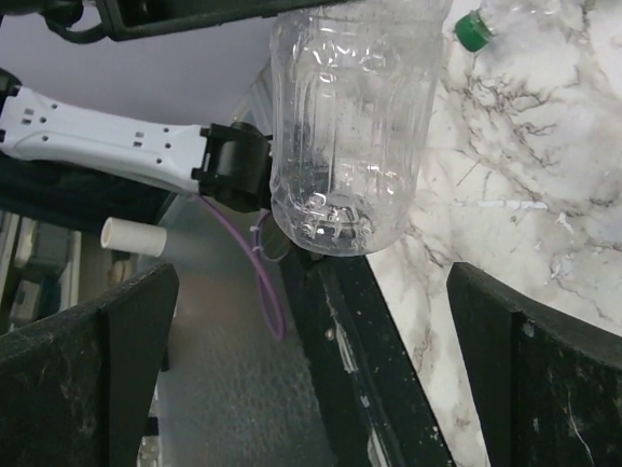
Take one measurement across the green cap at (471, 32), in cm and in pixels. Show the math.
True span ≈ 3.1 cm
Edges: (461, 18), (482, 46)
Span in the image = √((482 − 461)² + (46 − 18)²) = 35 px
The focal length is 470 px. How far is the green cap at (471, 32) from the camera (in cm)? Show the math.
Depth = focal length × true span / span in the image = 470 × 3.1 / 35 = 41.6 cm
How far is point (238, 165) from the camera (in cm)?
49.1
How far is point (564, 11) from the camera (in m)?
0.387
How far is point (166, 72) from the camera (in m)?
0.736
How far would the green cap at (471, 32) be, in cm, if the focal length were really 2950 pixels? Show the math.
Depth = focal length × true span / span in the image = 2950 × 3.1 / 35 = 261.3 cm
